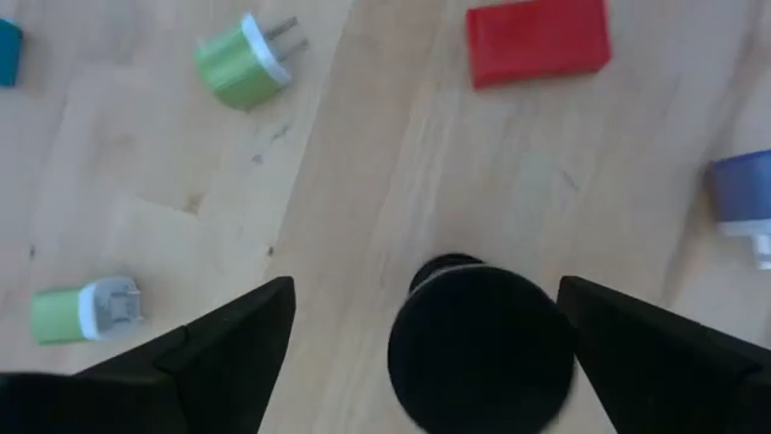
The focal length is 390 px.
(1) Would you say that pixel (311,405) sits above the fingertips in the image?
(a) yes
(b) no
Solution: (b)
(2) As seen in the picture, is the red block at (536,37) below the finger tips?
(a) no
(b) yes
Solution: (a)
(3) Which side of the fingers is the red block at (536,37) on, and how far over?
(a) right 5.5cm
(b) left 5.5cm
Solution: (a)
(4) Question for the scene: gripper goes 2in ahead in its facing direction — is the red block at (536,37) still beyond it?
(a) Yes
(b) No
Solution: (a)
